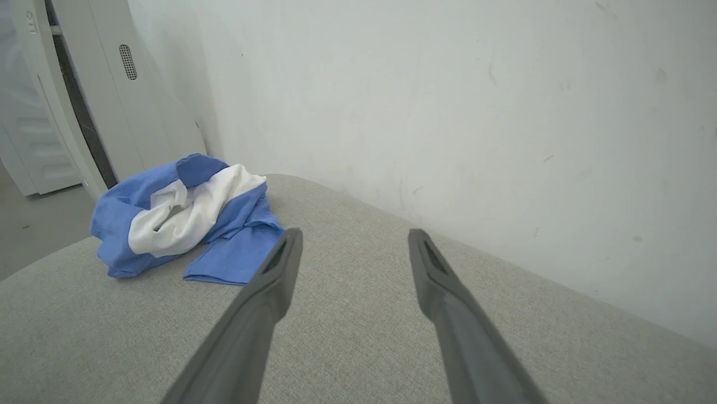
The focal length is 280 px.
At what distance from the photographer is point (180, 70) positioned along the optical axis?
0.972 m

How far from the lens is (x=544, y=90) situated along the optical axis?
15.33 inches

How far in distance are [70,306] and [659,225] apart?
2.400 ft

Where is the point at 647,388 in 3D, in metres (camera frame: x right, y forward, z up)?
(0.260, 0.228, -0.167)

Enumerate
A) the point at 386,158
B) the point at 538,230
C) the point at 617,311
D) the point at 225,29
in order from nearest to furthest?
the point at 617,311, the point at 538,230, the point at 386,158, the point at 225,29

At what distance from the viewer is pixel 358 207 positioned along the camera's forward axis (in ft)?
1.607

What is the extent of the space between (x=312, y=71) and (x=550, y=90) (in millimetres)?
467

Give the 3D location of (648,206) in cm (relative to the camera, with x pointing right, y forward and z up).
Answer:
(40.5, 36.6, -0.7)

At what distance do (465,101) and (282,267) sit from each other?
0.463 m

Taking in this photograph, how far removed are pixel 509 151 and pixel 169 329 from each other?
507 millimetres

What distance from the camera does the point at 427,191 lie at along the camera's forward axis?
0.568 meters

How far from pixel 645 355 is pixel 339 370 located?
1.010 ft

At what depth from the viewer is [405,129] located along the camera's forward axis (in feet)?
1.787

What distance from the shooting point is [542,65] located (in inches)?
14.93

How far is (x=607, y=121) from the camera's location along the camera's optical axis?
36.0cm

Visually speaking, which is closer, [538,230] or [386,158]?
[538,230]

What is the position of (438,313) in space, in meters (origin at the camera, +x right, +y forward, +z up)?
(0.023, 0.078, -0.032)

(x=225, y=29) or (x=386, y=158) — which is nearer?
(x=386, y=158)

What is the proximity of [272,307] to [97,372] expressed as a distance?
26.2 centimetres

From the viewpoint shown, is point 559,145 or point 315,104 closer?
point 559,145

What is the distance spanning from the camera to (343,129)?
2.093ft

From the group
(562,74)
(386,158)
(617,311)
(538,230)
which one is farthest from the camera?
(386,158)

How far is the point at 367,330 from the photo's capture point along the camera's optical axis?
257 mm
